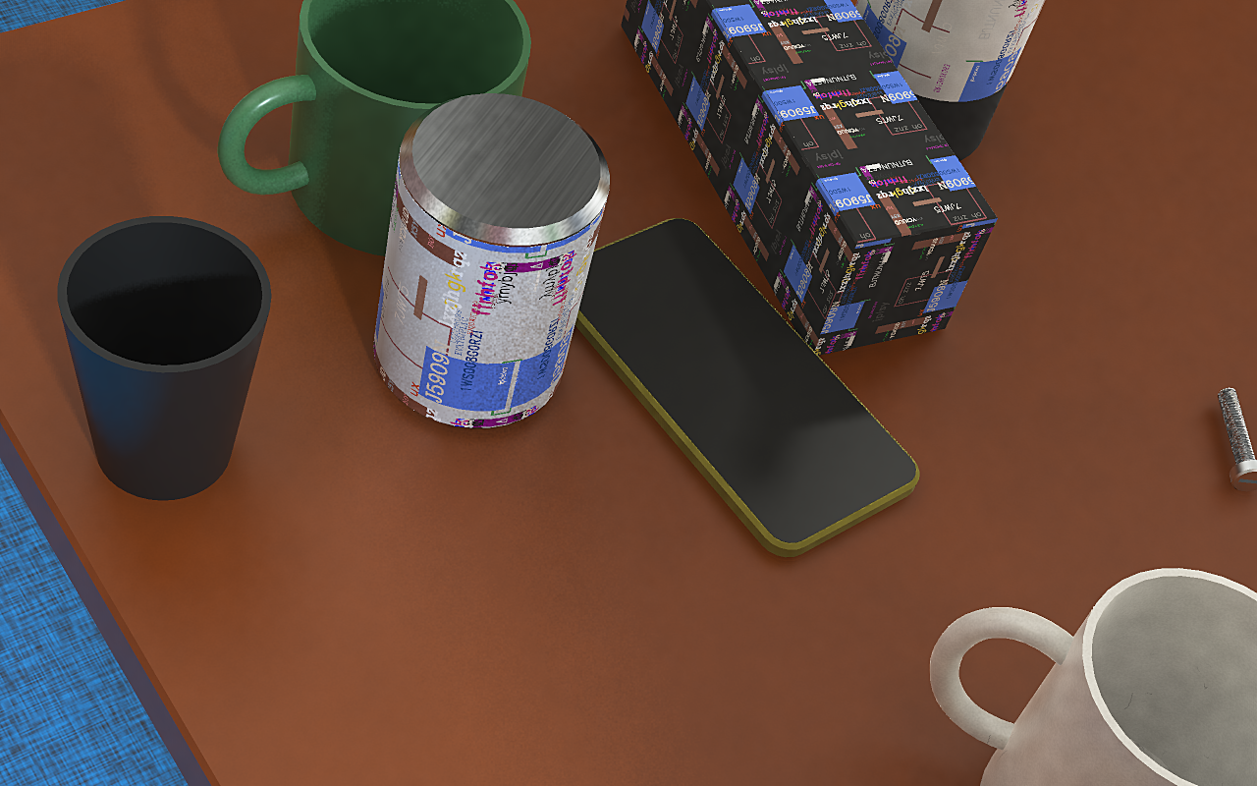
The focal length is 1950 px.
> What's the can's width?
Approximately 2.8 in.
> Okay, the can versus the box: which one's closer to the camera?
The can sits closer.
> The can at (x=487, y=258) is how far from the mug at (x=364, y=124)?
Around 4.1 in.
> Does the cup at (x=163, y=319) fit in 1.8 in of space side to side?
No
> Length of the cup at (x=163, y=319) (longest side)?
I'd say 3.9 in.
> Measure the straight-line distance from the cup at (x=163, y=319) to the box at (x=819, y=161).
approx 10.2 in
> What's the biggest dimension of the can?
close to 5.0 in
